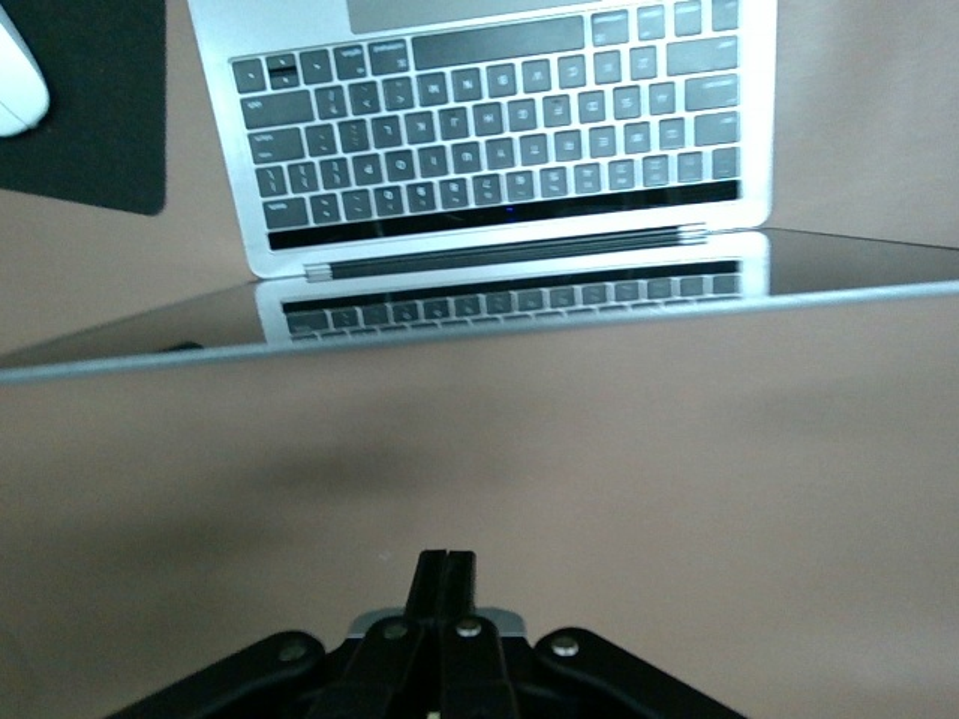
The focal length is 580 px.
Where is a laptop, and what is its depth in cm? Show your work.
Pixel: (421, 146)
Edge pixels: (227, 168), (770, 168)
Size in the image = 770 - 227 = 543 px
True size: about 30.7 cm
Distance = focal length * true size / size in the image = 580 * 30.7 / 543 = 32.8 cm
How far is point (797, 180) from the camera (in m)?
0.325
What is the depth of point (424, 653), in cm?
11.5
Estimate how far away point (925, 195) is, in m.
0.324
